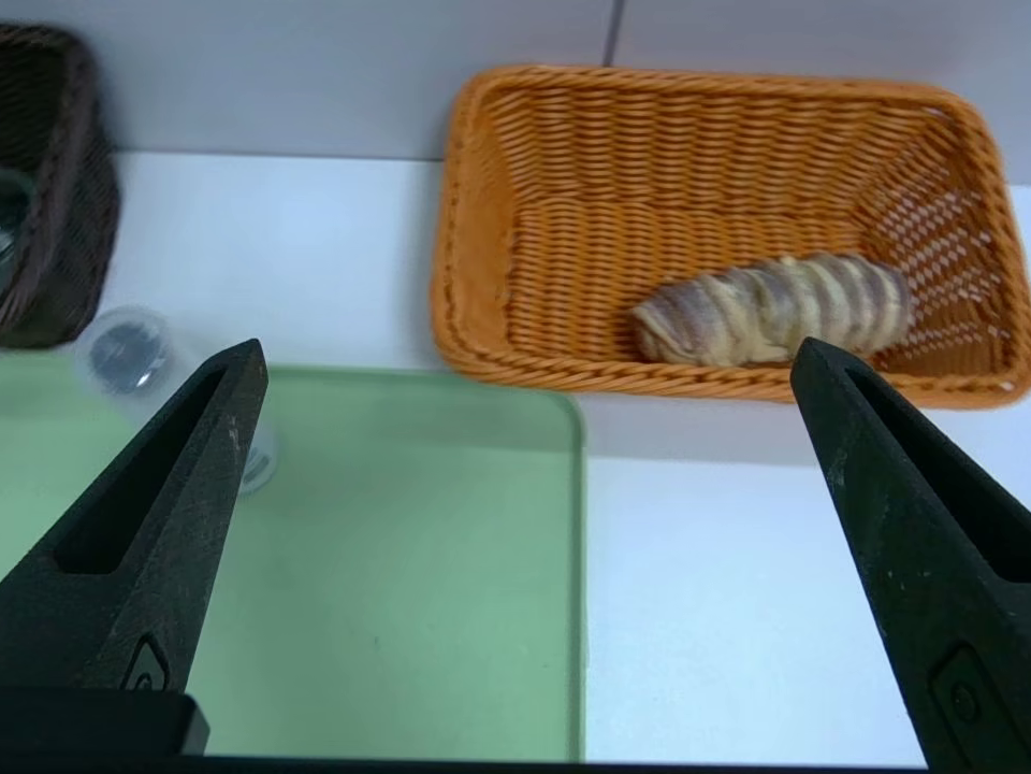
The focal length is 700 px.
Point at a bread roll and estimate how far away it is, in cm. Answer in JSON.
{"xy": [772, 306], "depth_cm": 37.3}
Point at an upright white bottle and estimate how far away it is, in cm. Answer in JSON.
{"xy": [127, 356], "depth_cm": 27.1}
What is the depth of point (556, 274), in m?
0.448
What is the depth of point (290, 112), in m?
0.455
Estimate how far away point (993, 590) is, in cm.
7.1
